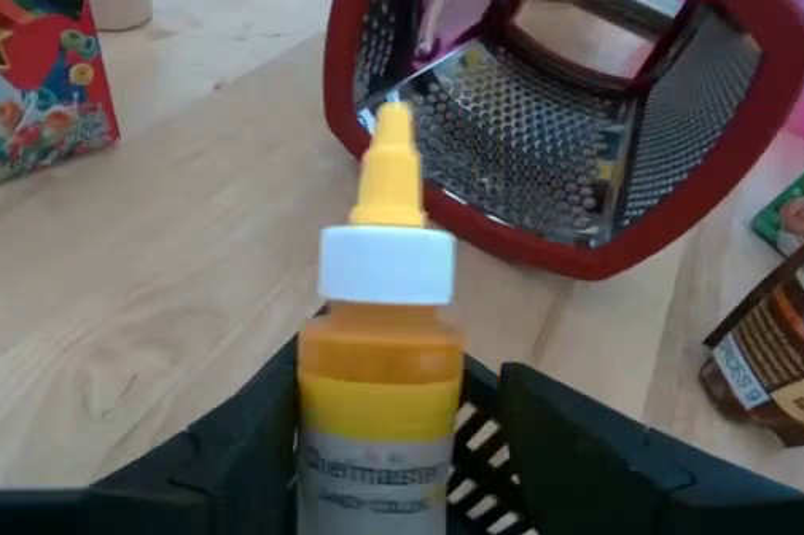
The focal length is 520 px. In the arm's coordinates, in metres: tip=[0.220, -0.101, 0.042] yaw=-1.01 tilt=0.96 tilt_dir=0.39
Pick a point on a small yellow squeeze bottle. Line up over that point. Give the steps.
Small yellow squeeze bottle: pixel (373, 382)
Where the gripper would land: (395, 381)
Offset right in the image: about -0.010 m
Offset up in the image: about -0.009 m
Image right, in the arm's axes = (cos(yaw), sin(yaw)) = (cos(-1.01), sin(-1.01)) = (0.532, -0.847)
Image up, in the arm's axes = (-sin(yaw), cos(yaw)) = (0.847, 0.532)
Move = offset right * image right + offset up * image up = -0.010 * (0.532, -0.847) + (-0.009) * (0.847, 0.532) = (-0.013, 0.004) m
Goal = tip + move = (0.220, -0.101) + (-0.013, 0.004) = (0.207, -0.097) m
Distance to move = sqrt((-0.013)^2 + 0.004^2) = 0.014 m
Lined up before moving (within 0.02 m)? 0.014 < 0.02, so yes
